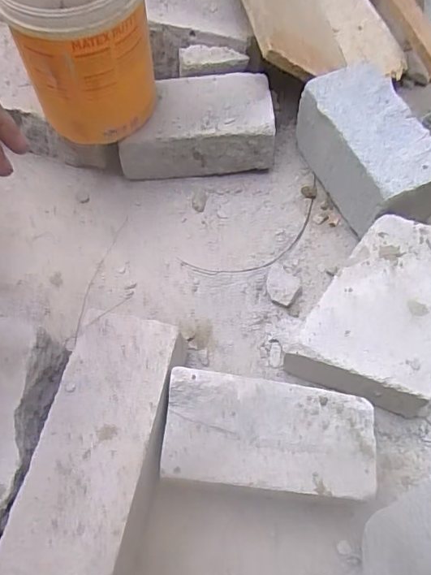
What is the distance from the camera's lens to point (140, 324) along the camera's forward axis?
1.517 feet

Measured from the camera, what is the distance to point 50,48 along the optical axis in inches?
19.86

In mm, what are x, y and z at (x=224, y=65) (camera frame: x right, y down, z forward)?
(10, -291, 677)

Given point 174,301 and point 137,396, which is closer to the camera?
point 137,396

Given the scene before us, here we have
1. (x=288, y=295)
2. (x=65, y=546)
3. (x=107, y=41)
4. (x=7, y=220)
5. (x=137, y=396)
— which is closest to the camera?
(x=65, y=546)

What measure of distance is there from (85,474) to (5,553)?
8.8 cm

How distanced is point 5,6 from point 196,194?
29.3cm

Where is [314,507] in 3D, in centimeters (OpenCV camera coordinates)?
(10.0, 22.7, 46.1)

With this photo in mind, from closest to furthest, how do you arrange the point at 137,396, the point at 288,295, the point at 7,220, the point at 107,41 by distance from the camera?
the point at 137,396, the point at 107,41, the point at 288,295, the point at 7,220

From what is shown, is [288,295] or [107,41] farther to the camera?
[288,295]

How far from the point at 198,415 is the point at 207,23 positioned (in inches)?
21.18

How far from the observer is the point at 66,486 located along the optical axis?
384 mm

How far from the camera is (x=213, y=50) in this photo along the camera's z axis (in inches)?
26.69

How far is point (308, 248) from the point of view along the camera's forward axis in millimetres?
637

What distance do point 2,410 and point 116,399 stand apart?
10.5 centimetres

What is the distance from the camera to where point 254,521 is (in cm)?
45.6

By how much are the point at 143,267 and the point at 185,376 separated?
0.221 m

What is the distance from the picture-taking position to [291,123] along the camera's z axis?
75.3 cm

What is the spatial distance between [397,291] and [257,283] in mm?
164

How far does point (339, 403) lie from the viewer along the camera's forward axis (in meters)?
0.446

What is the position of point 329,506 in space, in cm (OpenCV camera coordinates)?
(11.6, 22.6, 46.1)

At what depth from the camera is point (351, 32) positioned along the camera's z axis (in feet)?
2.639

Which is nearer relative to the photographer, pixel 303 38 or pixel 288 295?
pixel 288 295
